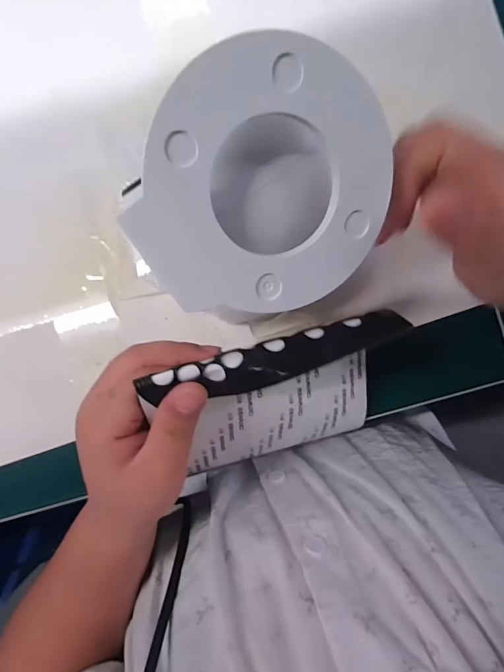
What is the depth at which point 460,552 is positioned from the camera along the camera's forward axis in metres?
0.192

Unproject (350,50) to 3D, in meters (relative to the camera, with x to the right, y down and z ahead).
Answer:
(0.070, -0.203, 0.269)

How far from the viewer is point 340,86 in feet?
0.425

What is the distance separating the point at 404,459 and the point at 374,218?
19.0 cm

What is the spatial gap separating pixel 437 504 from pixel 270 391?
0.385ft

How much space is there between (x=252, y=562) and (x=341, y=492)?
74mm

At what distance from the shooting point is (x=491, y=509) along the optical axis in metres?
0.223

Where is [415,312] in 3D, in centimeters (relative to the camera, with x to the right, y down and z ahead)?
(11.3, -1.6, 26.2)

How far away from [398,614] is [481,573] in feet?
0.147

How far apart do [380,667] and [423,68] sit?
1.162ft

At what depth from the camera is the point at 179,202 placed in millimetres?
133

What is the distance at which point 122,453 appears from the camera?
18.5 centimetres

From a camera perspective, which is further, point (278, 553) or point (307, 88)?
point (278, 553)

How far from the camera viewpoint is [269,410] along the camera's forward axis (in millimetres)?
221

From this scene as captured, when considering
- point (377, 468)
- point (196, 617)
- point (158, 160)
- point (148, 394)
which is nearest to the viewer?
point (158, 160)

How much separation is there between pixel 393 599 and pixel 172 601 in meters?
0.121

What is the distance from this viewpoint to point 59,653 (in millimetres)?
234

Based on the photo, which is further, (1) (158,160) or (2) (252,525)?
(2) (252,525)

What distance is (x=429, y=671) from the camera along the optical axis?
161 mm

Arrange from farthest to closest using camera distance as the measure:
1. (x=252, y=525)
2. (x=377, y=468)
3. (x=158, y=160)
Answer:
(x=377, y=468), (x=252, y=525), (x=158, y=160)

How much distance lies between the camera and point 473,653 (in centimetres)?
16.2

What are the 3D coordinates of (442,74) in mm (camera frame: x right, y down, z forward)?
(134, -184, 266)

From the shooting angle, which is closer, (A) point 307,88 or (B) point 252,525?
(A) point 307,88
